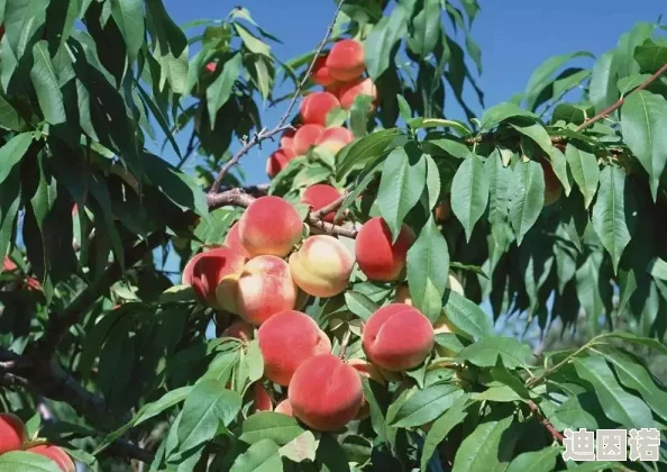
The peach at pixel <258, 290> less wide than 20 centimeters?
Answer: yes
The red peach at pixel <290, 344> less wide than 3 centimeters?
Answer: no
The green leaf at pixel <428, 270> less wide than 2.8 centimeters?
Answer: no
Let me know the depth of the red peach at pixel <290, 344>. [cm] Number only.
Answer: 118
